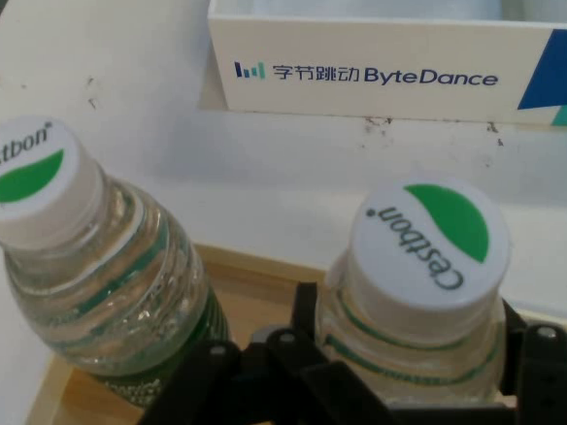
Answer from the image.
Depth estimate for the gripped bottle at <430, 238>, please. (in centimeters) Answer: About 13.0 centimeters
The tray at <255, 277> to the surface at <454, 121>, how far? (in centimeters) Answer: About 16.1 centimeters
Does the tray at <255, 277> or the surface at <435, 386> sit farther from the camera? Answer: The tray at <255, 277>
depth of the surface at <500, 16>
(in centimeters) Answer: About 40.6 centimeters
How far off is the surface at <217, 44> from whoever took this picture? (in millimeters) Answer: About 334 millimeters
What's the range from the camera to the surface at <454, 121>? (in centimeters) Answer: About 37.2 centimeters
